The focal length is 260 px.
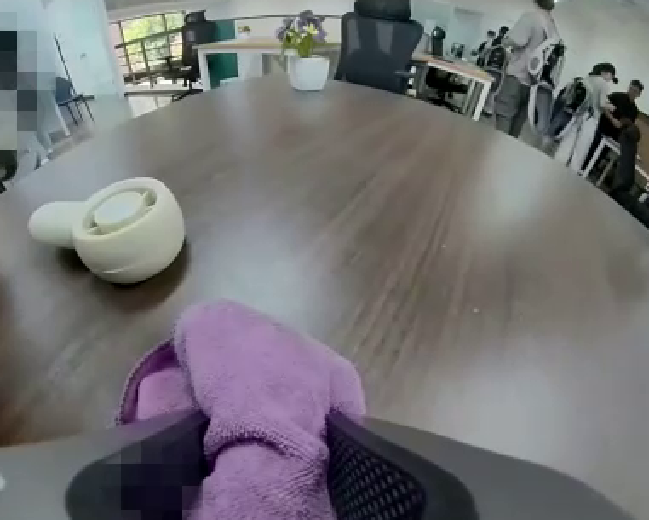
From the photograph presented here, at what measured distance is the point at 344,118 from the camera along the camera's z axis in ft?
1.262

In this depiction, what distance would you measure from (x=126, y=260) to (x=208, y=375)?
9.3 centimetres

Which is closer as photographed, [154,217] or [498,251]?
[154,217]

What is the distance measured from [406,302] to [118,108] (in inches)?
191.73

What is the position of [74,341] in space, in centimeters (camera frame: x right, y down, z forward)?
(-14.7, 4.6, 10.4)

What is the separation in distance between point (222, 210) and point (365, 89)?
21.42 inches

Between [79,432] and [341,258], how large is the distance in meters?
0.187

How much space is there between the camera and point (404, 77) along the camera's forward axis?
1.237 metres

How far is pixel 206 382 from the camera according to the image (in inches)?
3.25

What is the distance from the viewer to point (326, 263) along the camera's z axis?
0.565ft

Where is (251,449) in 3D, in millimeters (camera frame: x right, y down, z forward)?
(-21, 61, 67)

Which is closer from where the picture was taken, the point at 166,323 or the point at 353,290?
the point at 166,323

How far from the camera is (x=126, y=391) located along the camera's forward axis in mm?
92

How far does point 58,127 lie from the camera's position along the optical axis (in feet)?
7.487

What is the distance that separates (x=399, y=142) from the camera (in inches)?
13.40

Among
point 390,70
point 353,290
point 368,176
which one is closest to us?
point 353,290

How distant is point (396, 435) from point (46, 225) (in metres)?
0.254

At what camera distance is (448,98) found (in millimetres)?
3457

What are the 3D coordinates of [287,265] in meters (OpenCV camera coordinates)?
(-0.024, 0.003, 0.167)

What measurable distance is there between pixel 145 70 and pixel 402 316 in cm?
553.3

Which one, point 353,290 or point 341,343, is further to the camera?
point 353,290

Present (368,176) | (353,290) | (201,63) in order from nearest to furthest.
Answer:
(353,290), (368,176), (201,63)

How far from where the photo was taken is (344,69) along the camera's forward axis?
1.565m
